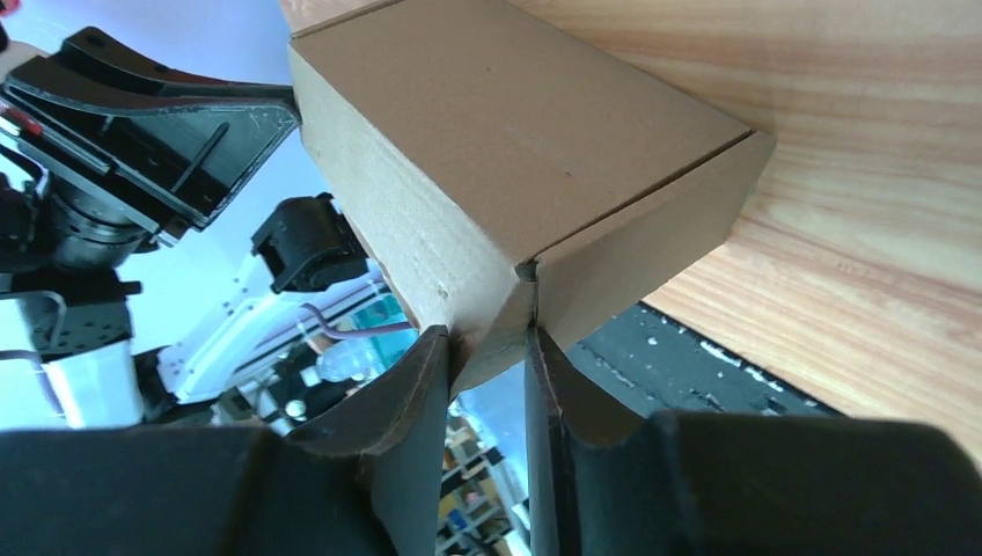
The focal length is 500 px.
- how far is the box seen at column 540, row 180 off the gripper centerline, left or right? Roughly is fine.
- About 2 cm right, I think.
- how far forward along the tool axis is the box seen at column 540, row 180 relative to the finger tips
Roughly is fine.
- 2 cm or so.
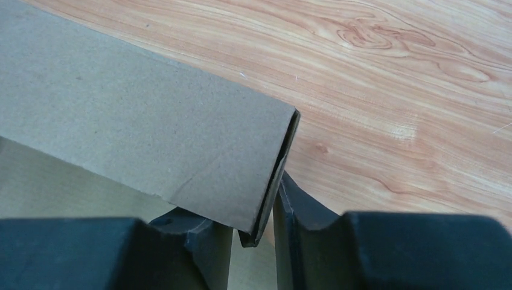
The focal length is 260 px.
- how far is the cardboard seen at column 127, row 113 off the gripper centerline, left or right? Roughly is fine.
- About 4 cm left, I think.
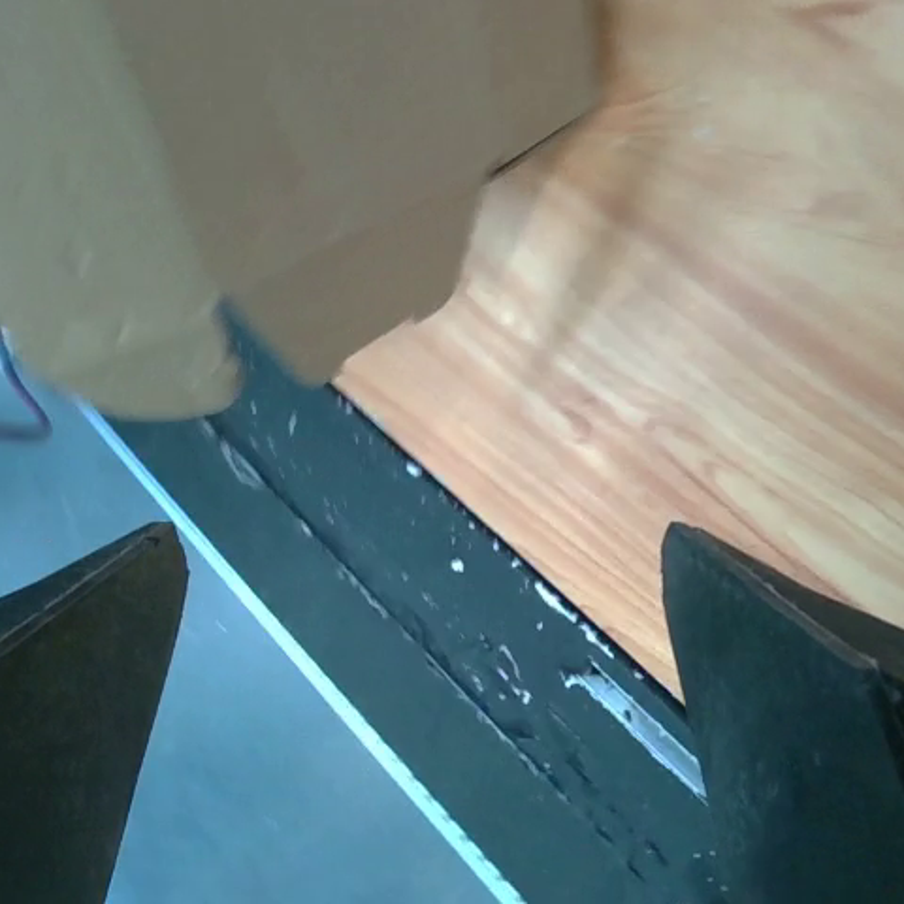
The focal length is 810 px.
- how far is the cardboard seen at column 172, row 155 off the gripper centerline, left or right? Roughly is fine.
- About 5 cm left, I think.
